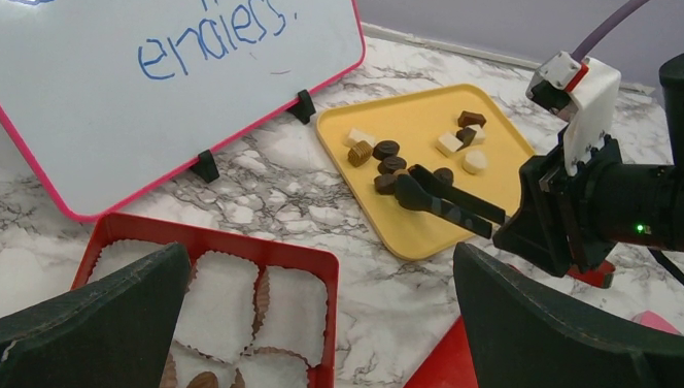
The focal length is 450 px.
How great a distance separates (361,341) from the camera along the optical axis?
419 millimetres

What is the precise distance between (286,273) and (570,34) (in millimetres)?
686

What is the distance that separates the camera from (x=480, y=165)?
0.582 metres

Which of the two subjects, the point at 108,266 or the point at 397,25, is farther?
the point at 397,25

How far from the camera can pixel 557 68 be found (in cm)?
28.1

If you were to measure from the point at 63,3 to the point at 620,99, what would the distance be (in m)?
0.902

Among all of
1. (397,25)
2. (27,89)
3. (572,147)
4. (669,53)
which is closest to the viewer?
(572,147)

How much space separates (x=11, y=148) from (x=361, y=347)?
0.380 metres

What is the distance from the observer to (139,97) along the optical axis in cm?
39.6

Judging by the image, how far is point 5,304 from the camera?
1.134 ft

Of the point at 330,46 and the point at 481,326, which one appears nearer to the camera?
the point at 481,326

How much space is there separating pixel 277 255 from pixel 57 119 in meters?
0.209

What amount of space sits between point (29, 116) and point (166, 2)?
0.153 m

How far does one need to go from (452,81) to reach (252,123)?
36.3cm

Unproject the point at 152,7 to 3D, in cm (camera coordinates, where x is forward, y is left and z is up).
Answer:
(39.4, 16.8, 16.5)

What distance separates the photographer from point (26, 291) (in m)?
0.355

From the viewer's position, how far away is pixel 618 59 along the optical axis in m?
0.852

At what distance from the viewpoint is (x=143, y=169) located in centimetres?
40.7

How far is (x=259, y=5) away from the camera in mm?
474

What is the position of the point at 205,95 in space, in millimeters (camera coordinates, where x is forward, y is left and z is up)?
(443, 136, 98)

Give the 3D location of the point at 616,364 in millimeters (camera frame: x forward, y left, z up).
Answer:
(64, -40, -25)

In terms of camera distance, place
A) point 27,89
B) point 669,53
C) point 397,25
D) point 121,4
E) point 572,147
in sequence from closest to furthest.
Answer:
1. point 572,147
2. point 27,89
3. point 121,4
4. point 397,25
5. point 669,53

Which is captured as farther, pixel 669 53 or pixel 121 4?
pixel 669 53
